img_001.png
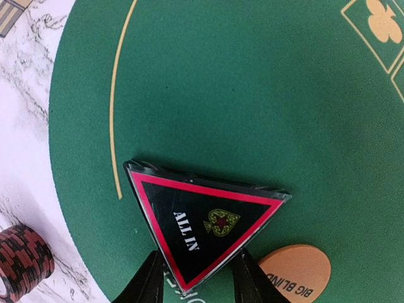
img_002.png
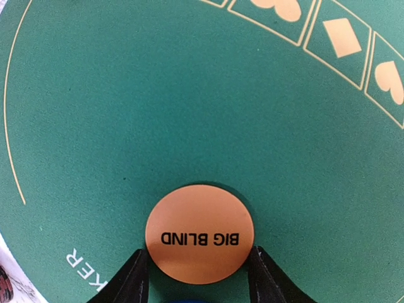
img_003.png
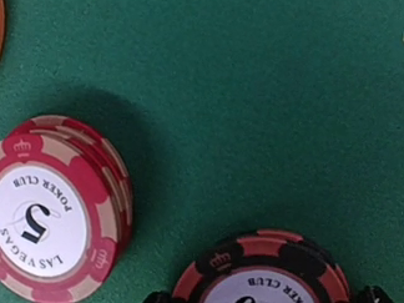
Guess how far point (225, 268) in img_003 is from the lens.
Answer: 9.0 centimetres
